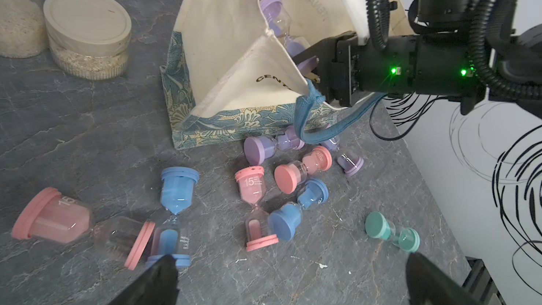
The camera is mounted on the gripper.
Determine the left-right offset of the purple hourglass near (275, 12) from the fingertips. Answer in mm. I'd say 22 millimetres to the left.
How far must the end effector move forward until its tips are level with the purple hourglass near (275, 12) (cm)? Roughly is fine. Approximately 34 centimetres.
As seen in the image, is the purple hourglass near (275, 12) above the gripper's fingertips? Yes.
